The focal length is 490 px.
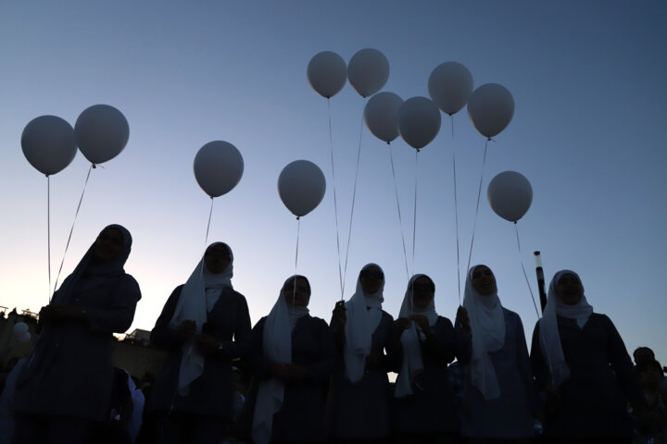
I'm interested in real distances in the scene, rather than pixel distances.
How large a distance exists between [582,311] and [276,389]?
2.42m

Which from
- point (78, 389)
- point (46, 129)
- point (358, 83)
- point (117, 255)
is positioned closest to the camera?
point (78, 389)

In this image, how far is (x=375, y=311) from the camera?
408 centimetres

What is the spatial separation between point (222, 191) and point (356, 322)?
79.3 inches

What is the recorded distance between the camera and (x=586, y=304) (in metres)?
3.84

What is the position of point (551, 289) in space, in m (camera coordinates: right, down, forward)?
(1.79, 0.56, 4.02)

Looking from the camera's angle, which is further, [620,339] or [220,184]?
[220,184]

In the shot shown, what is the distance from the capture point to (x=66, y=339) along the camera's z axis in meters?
3.13

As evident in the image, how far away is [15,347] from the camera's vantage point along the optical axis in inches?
827

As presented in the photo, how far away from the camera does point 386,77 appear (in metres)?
6.67

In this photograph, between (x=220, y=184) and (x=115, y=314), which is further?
(x=220, y=184)

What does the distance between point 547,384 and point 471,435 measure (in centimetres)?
68

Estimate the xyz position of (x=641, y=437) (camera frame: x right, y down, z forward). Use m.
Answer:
(2.45, 1.72, 3.90)

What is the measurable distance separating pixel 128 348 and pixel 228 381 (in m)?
24.3

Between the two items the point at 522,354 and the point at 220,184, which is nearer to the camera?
the point at 522,354

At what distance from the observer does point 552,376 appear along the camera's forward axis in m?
3.62

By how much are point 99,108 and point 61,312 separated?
103 inches

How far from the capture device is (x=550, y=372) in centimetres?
364

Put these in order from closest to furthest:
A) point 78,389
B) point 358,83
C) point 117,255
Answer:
point 78,389, point 117,255, point 358,83

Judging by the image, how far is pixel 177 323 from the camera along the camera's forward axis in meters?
3.54

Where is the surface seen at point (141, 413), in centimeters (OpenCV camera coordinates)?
(-204, 204, 522)

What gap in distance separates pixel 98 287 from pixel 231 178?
1.87 meters

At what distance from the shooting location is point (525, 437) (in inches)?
138
